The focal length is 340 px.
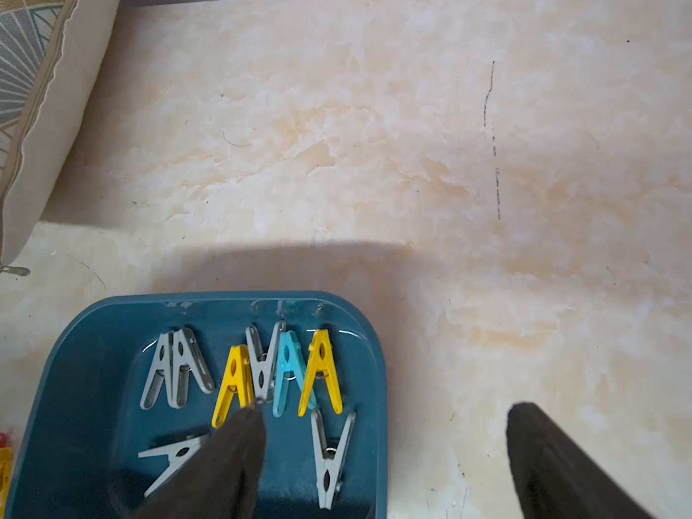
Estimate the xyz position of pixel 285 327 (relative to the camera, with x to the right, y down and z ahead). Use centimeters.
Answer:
(-4.7, 5.0, 28.4)

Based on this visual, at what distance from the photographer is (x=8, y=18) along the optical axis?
1.024ft

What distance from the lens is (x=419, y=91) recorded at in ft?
1.052

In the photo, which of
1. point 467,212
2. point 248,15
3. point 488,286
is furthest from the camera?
point 248,15

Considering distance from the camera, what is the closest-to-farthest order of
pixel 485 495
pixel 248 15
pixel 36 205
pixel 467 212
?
pixel 485 495
pixel 467 212
pixel 36 205
pixel 248 15

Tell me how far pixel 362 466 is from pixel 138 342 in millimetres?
214

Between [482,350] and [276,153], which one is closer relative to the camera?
[482,350]

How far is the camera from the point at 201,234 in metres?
0.347

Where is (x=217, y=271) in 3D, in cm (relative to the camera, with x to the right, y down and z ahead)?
(-11.6, 1.0, 32.9)

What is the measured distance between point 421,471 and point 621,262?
0.200m

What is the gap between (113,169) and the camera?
40.5 centimetres

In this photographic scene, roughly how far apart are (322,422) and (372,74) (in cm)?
30.4

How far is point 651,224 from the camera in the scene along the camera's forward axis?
0.233 m

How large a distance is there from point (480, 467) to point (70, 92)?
18.96 inches

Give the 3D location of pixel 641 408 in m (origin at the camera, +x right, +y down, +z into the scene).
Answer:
(0.193, 0.090, 0.209)

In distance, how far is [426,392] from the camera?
24.7 cm

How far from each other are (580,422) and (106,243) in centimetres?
44.6

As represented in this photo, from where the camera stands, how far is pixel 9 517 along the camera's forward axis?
245mm

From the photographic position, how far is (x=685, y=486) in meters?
0.194

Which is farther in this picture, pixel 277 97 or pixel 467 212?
pixel 277 97

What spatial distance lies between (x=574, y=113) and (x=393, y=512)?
1.059ft

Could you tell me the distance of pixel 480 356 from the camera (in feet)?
0.800

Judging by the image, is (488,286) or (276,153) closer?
(488,286)
